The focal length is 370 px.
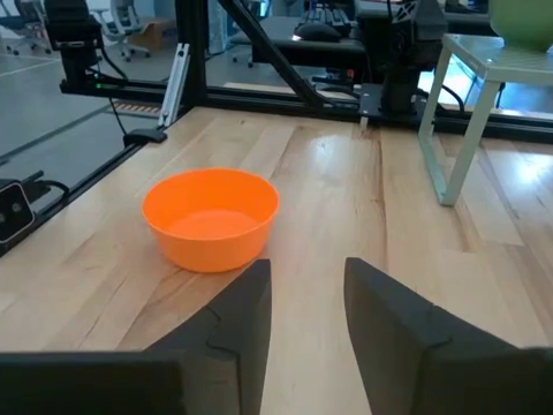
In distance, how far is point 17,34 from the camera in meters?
3.821

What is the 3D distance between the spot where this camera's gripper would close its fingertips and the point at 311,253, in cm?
23.7

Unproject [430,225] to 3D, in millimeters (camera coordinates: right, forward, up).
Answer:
(159, 389, -19)

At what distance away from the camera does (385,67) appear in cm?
62.0

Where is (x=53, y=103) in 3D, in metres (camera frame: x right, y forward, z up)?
(-1.759, 2.946, 0.823)

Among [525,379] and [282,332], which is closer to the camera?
[525,379]

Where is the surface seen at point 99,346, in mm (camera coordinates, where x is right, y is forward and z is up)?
(-120, 252, -94)

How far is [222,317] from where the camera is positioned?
6.9cm

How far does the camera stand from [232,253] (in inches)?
11.89

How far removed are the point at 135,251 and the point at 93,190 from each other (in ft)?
0.431

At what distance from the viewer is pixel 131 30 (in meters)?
3.698

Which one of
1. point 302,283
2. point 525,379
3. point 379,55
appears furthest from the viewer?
point 379,55

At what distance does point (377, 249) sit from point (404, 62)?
0.372 m

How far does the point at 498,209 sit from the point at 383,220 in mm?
142

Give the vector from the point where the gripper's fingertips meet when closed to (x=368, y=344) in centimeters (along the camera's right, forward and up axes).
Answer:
(1.1, -2.3, -1.2)

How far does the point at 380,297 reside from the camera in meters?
0.080

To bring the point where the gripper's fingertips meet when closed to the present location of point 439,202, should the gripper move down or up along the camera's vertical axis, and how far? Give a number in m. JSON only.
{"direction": "up", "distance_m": 0.025}

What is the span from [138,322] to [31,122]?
2884mm

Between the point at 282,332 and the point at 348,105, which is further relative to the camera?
the point at 348,105

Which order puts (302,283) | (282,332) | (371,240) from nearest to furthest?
(282,332) → (302,283) → (371,240)

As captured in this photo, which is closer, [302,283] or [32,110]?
[302,283]

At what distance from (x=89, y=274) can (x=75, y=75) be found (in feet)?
1.802

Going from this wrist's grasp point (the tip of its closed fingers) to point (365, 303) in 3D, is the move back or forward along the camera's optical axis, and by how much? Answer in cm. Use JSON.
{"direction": "back", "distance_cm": 2.2}

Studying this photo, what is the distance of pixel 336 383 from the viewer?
23.7cm

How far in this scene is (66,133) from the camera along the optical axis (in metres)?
2.473

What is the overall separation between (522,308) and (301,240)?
18.9cm

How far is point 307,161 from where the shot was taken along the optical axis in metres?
0.504
